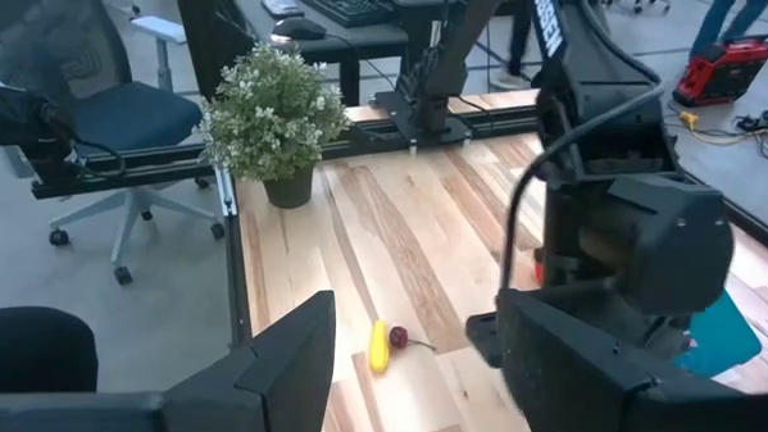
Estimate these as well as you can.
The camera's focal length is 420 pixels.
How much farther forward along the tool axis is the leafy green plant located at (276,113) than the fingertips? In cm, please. 41.1 centimeters.
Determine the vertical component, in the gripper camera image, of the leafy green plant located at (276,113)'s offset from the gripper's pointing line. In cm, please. Up: 1.7 centimeters.
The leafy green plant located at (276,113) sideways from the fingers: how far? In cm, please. Left: 13.1 centimeters.
